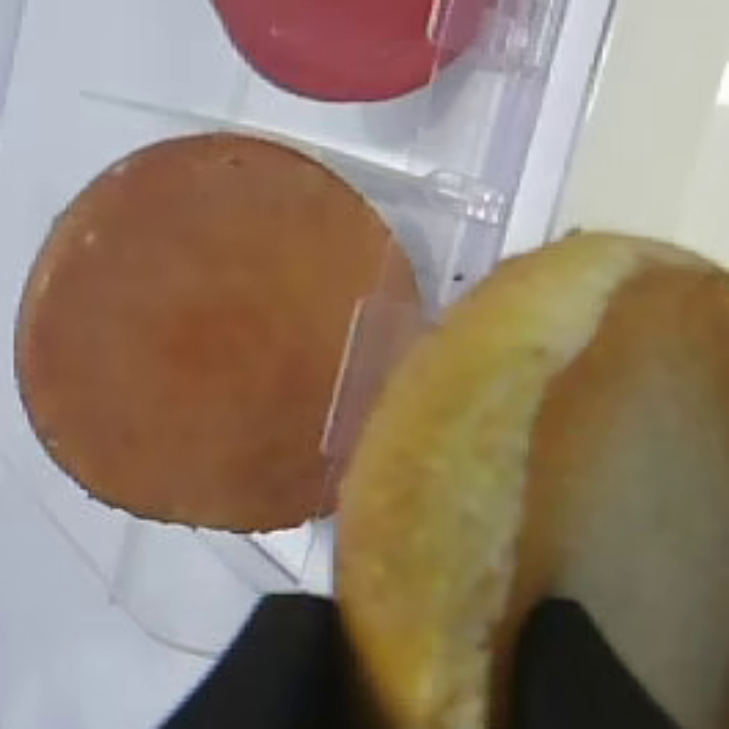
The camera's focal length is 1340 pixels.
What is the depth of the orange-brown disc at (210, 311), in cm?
29.7
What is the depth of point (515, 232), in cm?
30.9
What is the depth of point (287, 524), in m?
0.32
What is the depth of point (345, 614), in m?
0.11
